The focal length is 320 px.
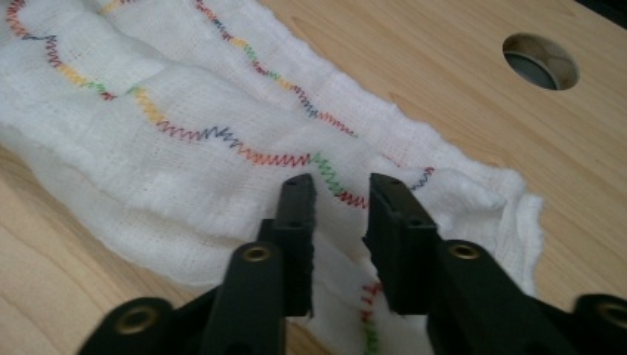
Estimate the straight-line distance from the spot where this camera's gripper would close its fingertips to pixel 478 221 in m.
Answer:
0.052

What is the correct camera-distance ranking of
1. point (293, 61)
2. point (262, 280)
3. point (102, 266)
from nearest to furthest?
1. point (262, 280)
2. point (102, 266)
3. point (293, 61)

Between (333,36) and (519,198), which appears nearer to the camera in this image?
(519,198)

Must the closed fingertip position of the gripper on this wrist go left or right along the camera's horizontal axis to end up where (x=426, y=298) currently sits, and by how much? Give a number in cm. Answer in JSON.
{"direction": "right", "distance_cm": 1.8}

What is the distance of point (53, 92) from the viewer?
9.7 centimetres

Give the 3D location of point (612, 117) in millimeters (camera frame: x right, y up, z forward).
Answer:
(176, 35, 187)

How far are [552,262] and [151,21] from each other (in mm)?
223

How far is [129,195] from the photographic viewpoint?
0.303ft

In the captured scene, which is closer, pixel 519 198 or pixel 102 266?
pixel 102 266

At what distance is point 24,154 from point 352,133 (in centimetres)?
11.9

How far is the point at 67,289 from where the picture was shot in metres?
0.112

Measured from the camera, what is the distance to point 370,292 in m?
0.096

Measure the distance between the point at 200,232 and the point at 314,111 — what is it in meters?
0.086

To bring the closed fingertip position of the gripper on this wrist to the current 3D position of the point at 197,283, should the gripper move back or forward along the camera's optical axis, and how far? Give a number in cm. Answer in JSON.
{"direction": "back", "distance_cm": 1.8}

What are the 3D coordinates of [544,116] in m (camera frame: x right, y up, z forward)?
(0.131, 0.035, 0.181)

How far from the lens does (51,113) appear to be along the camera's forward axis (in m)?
0.093

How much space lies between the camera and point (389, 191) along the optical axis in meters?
0.089

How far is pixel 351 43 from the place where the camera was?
0.617 ft

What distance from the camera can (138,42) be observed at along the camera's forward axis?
0.131 m

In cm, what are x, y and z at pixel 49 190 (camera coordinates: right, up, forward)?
(-9.4, -0.5, 11.3)

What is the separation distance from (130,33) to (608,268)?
25.0 centimetres

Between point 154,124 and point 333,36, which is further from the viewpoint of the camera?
point 333,36

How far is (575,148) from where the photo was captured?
17.2cm

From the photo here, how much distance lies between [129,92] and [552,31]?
10.32 inches

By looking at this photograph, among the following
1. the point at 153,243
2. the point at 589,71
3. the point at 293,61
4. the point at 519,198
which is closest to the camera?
the point at 153,243

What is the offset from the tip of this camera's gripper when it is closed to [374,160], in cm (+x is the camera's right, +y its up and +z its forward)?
(1.4, 1.3, 0.8)

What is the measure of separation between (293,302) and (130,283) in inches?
2.74
